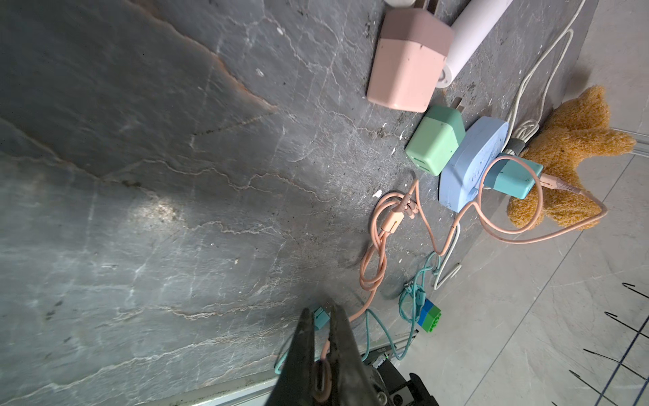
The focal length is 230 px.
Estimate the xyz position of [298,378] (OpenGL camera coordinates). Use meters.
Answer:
(-0.007, -0.049, -0.064)

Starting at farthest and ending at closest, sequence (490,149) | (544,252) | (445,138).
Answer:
(544,252)
(490,149)
(445,138)

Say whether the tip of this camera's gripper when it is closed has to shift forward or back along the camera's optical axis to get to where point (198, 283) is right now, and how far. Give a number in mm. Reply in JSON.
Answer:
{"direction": "forward", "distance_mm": 33}

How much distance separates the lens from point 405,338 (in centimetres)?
60.1

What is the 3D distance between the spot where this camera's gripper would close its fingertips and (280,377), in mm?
33

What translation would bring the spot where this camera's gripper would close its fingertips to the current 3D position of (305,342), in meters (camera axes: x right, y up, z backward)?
(-0.006, 0.004, 0.019)

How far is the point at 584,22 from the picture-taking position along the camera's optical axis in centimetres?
40.4

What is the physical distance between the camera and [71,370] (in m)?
0.106

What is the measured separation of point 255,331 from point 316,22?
0.657ft

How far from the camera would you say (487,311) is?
25.31 inches

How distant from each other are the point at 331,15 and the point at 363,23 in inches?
0.91

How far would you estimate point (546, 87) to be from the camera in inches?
16.46

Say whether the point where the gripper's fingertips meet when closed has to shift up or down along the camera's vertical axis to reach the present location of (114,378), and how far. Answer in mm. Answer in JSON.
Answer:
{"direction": "down", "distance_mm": 42}

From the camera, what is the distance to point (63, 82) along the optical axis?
0.069m

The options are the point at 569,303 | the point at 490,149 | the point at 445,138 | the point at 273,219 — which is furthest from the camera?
the point at 569,303

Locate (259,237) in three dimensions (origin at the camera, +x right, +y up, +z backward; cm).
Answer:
(-4.1, -2.5, -14.2)

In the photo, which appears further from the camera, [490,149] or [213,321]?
[490,149]

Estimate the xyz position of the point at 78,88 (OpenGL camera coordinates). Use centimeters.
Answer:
(-7.7, 3.1, -7.1)

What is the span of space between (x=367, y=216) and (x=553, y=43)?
15.08 inches

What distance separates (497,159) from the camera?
280 millimetres

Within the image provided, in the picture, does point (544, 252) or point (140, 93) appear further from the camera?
point (544, 252)

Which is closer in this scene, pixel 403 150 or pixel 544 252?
pixel 403 150

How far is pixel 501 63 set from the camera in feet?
0.841

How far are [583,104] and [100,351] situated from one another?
32.12 inches

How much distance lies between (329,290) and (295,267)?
7.0 cm

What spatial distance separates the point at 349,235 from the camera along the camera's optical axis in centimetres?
20.9

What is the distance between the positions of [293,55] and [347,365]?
119mm
